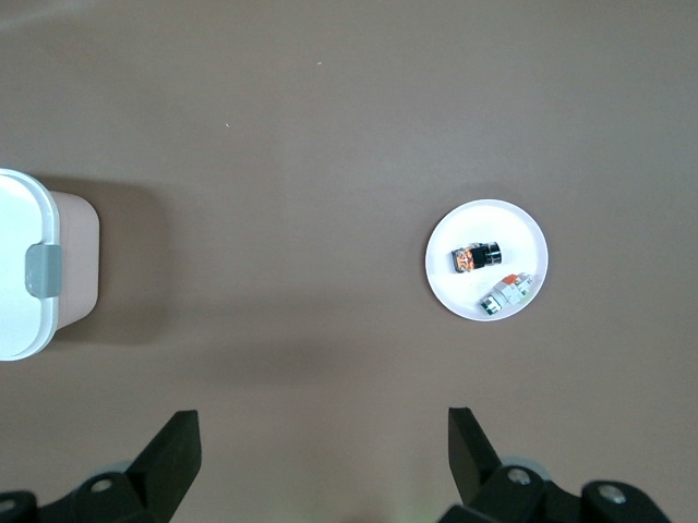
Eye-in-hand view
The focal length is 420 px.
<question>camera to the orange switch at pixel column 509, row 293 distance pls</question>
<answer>around 62.2 cm</answer>
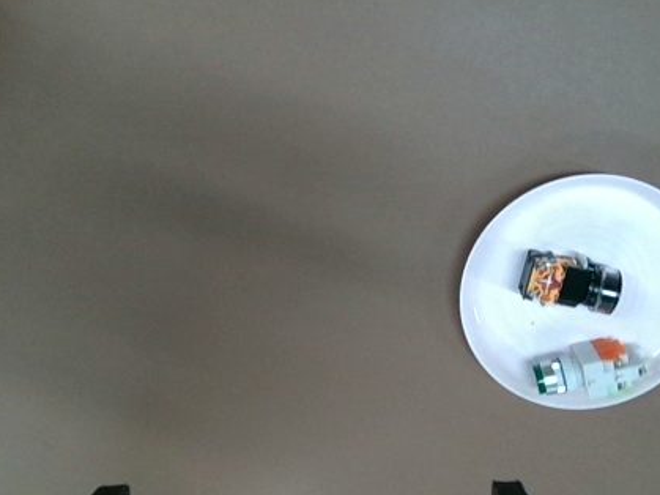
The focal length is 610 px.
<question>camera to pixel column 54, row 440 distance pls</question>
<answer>around 55.7 cm</answer>
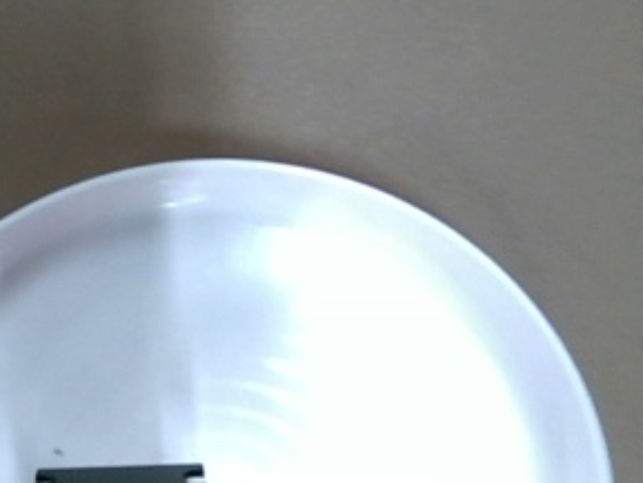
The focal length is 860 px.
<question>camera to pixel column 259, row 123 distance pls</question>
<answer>around 20.4 cm</answer>
